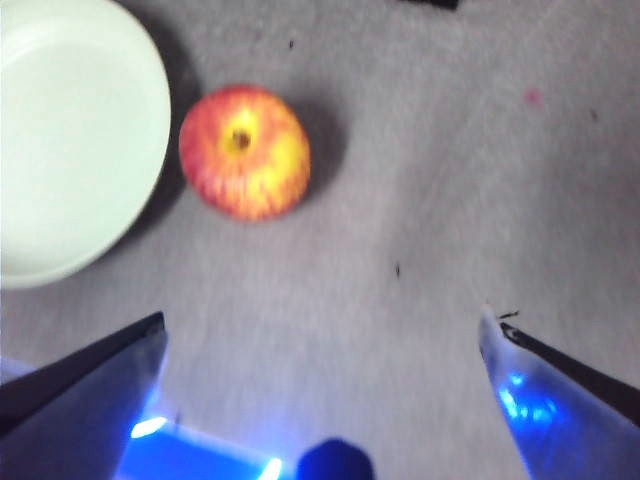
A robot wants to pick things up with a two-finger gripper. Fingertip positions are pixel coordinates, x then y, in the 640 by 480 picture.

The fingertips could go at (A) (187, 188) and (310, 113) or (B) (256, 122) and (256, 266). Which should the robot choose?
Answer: A

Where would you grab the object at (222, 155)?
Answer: [[200, 215], [309, 108]]

